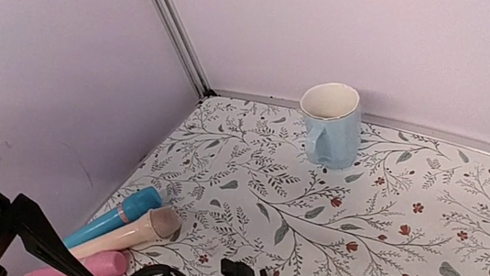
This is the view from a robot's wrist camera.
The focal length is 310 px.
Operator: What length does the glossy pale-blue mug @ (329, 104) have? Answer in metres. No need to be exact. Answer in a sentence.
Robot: The object referred to as the glossy pale-blue mug @ (329, 104) is roughly 0.12m long.
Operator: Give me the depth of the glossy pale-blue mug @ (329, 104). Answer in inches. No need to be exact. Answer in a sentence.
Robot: Seen from the camera, the glossy pale-blue mug @ (329, 104) lies at a depth of 17in.
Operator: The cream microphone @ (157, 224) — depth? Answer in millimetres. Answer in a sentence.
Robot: Measured from the camera, the cream microphone @ (157, 224) is 448mm away.
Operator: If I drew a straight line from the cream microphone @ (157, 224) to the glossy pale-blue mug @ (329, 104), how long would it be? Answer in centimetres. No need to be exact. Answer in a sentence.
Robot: Taking depth into account, the cream microphone @ (157, 224) and the glossy pale-blue mug @ (329, 104) are 30cm apart.
